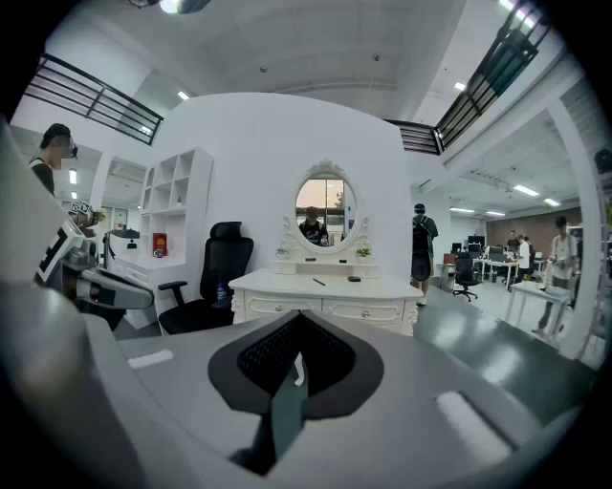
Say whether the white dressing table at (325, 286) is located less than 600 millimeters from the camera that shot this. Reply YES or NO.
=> NO.
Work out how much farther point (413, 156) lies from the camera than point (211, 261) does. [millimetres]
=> 1727 millimeters.
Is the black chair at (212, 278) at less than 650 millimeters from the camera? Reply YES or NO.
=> NO.
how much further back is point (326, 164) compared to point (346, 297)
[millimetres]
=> 390 millimeters.
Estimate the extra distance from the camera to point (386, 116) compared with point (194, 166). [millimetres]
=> 1073 millimeters.
